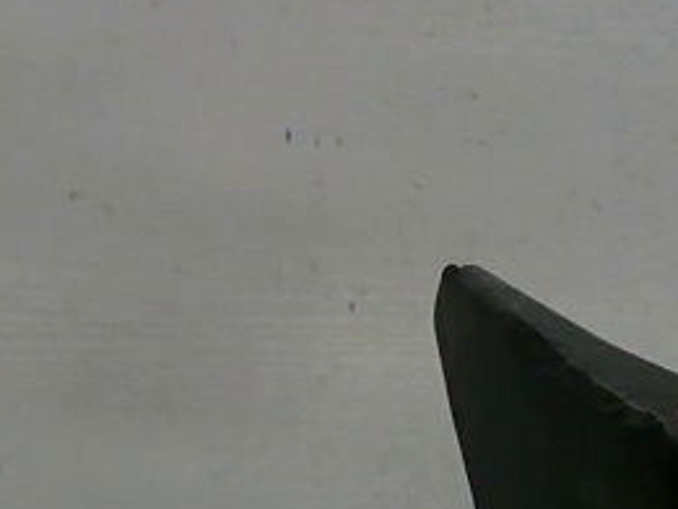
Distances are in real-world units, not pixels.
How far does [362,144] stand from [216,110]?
5.3 centimetres

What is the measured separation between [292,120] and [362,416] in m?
0.104

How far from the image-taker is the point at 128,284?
0.339 m

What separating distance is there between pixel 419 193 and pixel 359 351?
0.059 metres

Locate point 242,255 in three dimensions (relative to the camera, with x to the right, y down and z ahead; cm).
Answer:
(-3.3, 0.0, 34.7)

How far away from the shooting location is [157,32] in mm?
359

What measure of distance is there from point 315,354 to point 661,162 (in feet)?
0.468

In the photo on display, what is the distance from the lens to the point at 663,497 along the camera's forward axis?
0.291 ft

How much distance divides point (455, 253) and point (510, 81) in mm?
68

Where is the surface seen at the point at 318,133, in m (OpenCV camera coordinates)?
(-0.008, -0.043, 0.360)

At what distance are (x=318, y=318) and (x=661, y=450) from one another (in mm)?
258

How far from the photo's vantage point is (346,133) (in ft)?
1.187

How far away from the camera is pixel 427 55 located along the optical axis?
0.372 metres

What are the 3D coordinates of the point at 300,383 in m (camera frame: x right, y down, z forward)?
(-0.014, 0.041, 0.342)

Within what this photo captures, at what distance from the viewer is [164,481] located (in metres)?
0.328

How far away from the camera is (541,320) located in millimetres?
127

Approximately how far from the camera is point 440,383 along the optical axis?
0.348m

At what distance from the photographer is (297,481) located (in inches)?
13.19
